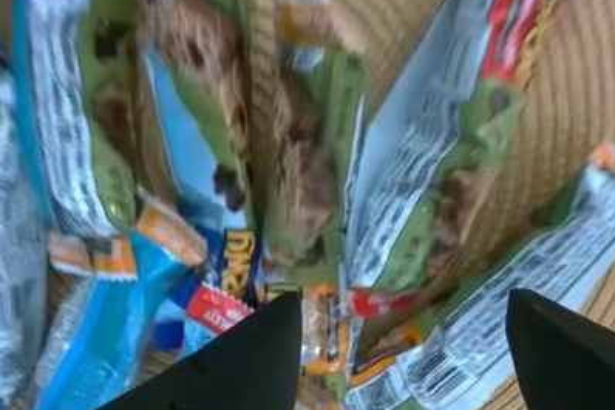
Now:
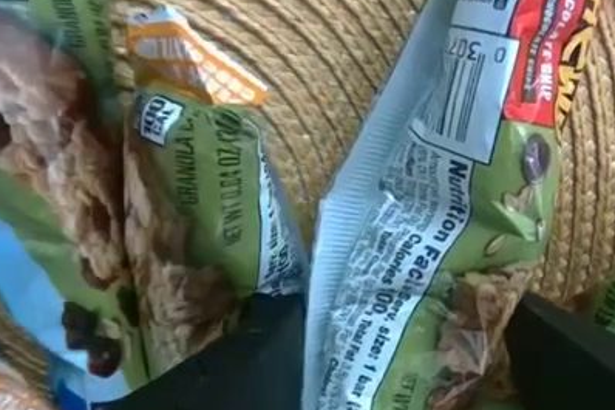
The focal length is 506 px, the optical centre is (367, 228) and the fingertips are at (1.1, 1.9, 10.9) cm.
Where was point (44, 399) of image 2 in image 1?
[187, 232]
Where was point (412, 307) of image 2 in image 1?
[420, 194]
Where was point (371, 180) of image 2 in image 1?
[402, 115]
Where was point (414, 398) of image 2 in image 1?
[417, 255]
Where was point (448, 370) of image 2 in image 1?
[439, 241]
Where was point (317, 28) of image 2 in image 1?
[373, 19]
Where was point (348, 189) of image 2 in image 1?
[387, 121]
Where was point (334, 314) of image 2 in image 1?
[370, 199]
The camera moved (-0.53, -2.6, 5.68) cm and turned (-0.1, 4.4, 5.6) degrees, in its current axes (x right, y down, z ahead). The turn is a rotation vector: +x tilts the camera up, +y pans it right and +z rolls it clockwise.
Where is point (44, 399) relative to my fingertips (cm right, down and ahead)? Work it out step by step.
In image 1: (187, 232)
Lens distortion: small
With the camera's turn undone = (187, 232) rotated by (0.1, -4.4, -5.6) degrees = (143, 251)
Shift in y = 251 - 399 = -148 px
Pixels from centre = 251 - 228 = 23 px
Depth = (focal length × move down - pixels from centre × move ahead) / shift = (506 × (-2.6) - 23 × 5.68) / (-148) = (-1315.6 - 130.64) / (-148) = -1446.24 / (-148) = 9.8 cm
Right of the camera ≈ -6.4 cm
Down from the camera ≈ 3.4 cm
Offset = (right, down, depth) - fingertips = (-6.4, 3.4, 9.8) - (1.1, 1.9, 10.9) = (-7.5, 1.5, -1.1) cm
Between the fingers? no
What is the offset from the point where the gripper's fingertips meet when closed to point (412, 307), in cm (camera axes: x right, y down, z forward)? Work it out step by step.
In image 1: (420, 194)
Lens distortion: small
With the camera's turn undone = (420, 194) rotated by (0.1, -4.4, -5.6) degrees = (377, 190)
Shift in y = 190 - 307 = -117 px
Pixels from centre = 190 - 228 = -38 px
Depth = (focal length × move down - pixels from centre × move ahead) / shift = (506 × (-2.6) - (-38) × 5.68) / (-117) = (-1315.6 - (-215.84)) / (-117) = -1099.76 / (-117) = 9.4 cm
Right of the camera = (x - centre x) × depth / focal length = (412 - 367) × 9.4 / 506 = 0.8 cm
Down from the camera = (y - centre y) × depth / focal length = (307 - 228) × 9.4 / 506 = 1.5 cm
Offset = (right, down, depth) - fingertips = (0.8, 1.5, 9.4) - (1.1, 1.9, 10.9) = (-0.3, -0.4, -1.5) cm
Between the fingers? yes
